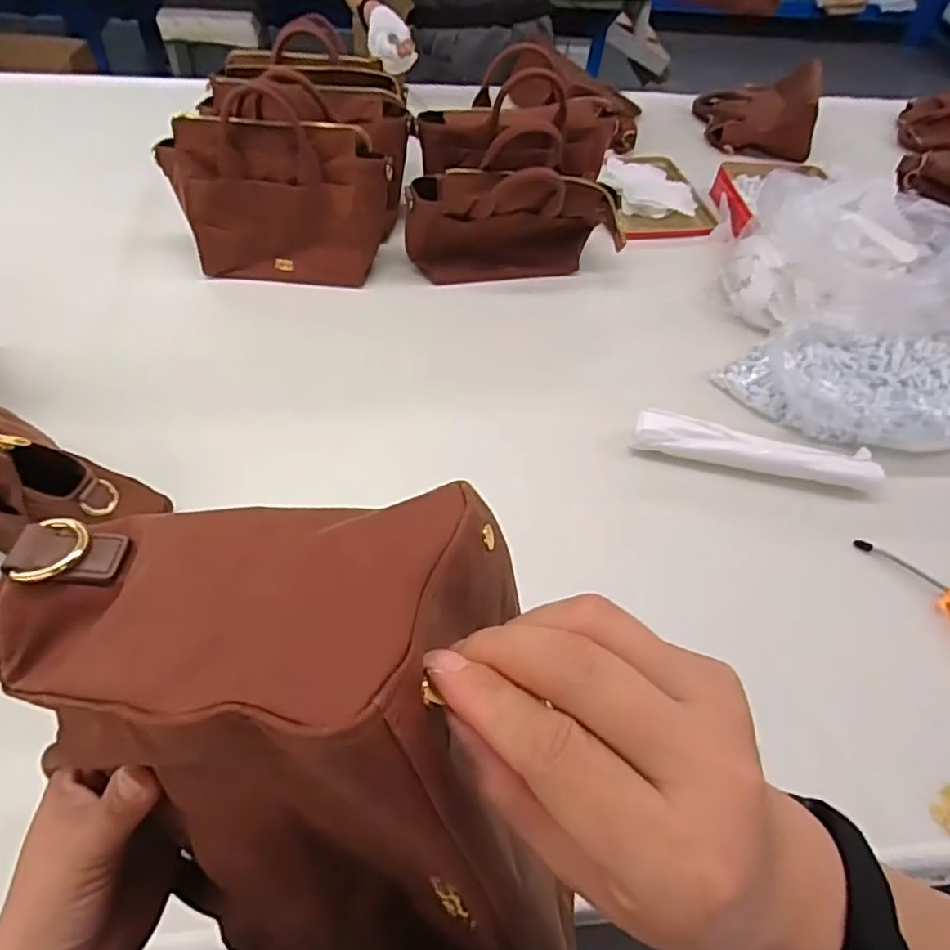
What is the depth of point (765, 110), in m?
1.252
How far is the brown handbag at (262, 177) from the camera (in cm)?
87.1
